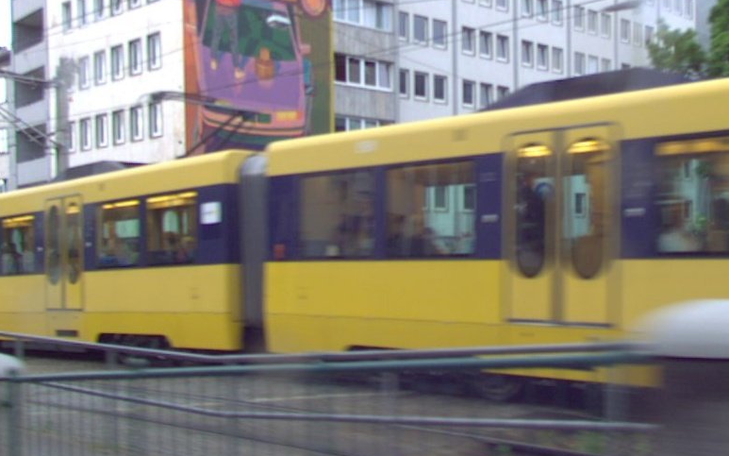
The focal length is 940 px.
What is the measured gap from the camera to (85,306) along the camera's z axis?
17444 millimetres

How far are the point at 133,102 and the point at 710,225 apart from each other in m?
35.8

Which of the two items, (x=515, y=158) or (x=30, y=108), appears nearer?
(x=515, y=158)

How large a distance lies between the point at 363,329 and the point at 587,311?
341 cm

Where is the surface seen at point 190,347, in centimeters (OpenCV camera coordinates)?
(-272, 185, 1506)

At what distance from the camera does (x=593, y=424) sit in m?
10.5

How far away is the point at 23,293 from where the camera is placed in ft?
63.3

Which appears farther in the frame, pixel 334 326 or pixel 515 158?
pixel 334 326

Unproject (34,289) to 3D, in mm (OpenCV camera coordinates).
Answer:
(-6423, 1193, 18921)

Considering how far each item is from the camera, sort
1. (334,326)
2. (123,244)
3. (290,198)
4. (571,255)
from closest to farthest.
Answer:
1. (571,255)
2. (334,326)
3. (290,198)
4. (123,244)

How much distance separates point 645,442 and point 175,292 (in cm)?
825

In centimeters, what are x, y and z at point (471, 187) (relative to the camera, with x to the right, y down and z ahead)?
(161, -59, 1408)

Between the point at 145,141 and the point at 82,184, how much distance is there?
22999 mm

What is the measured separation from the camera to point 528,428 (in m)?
9.99

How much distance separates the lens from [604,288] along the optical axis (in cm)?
973

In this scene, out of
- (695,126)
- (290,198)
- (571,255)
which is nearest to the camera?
(695,126)

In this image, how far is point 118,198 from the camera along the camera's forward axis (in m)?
16.7

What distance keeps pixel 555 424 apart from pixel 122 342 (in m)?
8.92

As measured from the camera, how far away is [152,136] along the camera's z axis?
4083 cm

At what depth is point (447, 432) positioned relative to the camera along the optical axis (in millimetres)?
9890

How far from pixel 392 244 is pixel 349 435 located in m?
2.59

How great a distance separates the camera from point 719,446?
363 inches

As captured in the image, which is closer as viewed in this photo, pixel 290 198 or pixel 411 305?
pixel 411 305
